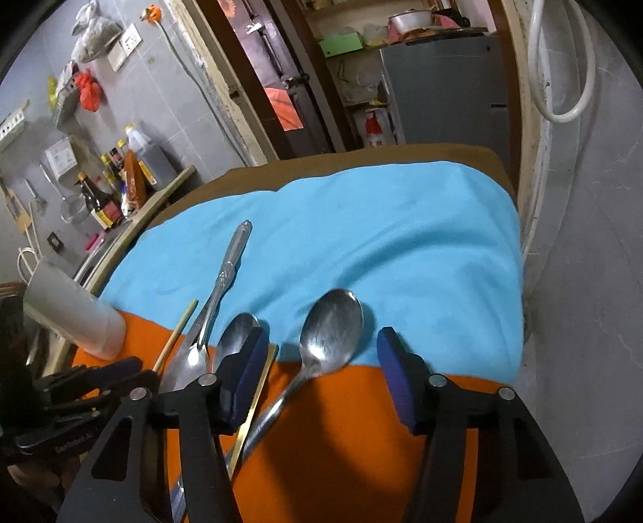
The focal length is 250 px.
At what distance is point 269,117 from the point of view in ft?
1.973

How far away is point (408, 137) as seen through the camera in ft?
2.516

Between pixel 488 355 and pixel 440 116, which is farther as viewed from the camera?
pixel 440 116

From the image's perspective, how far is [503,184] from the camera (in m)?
0.148

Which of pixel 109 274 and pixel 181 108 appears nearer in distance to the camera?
pixel 109 274

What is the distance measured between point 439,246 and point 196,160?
2.462 ft

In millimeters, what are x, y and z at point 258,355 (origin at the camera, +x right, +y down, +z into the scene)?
(-26, 38, 101)

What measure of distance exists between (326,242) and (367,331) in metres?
0.065

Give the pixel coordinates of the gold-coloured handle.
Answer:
(257, 390)

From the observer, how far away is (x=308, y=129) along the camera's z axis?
1151mm

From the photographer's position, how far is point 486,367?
0.312 ft

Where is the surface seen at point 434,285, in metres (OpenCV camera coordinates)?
(0.061, 0.009, 0.122)

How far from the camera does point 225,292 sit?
18.3 cm

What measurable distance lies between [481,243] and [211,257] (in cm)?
21.6

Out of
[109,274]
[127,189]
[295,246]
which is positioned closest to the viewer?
[295,246]

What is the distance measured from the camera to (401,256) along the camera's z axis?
13.6 centimetres

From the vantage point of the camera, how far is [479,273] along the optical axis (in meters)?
0.115

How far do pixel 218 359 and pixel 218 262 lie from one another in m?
0.097

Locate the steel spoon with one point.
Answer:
[332, 330]
